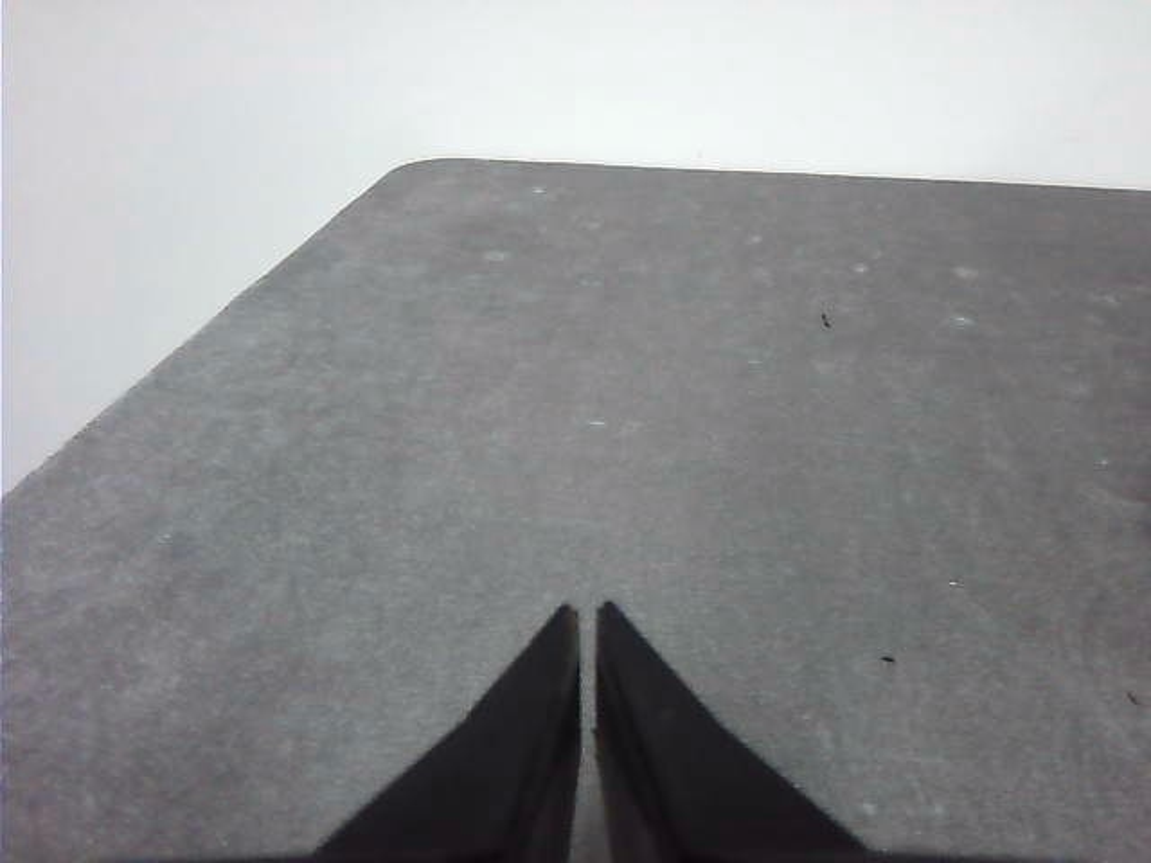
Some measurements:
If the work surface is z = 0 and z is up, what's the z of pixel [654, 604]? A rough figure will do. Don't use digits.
Zero centimetres
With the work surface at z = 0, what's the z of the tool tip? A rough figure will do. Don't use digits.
Eleven centimetres
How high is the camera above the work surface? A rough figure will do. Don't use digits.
Twenty-one centimetres
